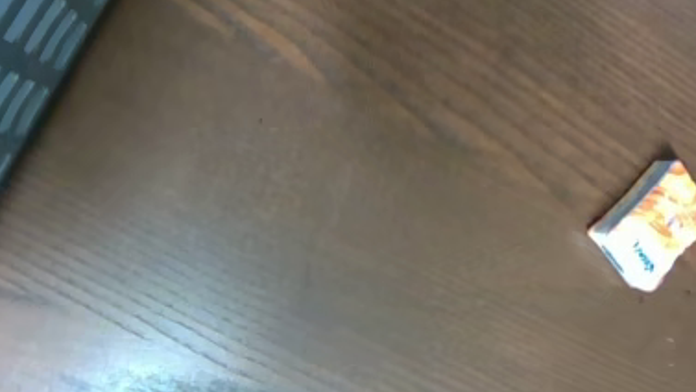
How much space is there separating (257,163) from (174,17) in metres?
0.095

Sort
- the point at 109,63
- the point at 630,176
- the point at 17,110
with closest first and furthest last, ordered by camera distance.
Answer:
1. the point at 17,110
2. the point at 109,63
3. the point at 630,176

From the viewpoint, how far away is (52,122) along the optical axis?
0.360 m

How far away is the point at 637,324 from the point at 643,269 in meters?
0.051

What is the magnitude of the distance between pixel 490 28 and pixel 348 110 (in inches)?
4.24

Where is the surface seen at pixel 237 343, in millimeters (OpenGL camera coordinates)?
(-65, -88, -366)

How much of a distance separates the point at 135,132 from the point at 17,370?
0.485 feet

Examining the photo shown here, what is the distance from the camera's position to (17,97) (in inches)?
12.95

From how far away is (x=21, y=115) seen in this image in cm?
34.1

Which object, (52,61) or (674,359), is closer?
(52,61)

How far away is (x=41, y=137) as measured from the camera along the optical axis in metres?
0.359

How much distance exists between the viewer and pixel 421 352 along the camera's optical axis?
0.376 metres

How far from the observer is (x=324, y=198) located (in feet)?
1.223

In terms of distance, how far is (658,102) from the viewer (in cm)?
39.6

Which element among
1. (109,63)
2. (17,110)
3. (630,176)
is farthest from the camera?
(630,176)

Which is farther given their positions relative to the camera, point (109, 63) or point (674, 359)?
point (674, 359)

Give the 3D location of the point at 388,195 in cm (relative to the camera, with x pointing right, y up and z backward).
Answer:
(2.6, 0.0, -37.6)

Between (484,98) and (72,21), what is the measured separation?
237 millimetres

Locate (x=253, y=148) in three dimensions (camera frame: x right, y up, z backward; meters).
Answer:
(-0.054, 0.028, -0.369)

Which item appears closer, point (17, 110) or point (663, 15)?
point (17, 110)

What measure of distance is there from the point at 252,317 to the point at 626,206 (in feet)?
0.808

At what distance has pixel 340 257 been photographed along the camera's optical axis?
37.3 cm

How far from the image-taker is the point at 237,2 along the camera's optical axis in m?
0.371
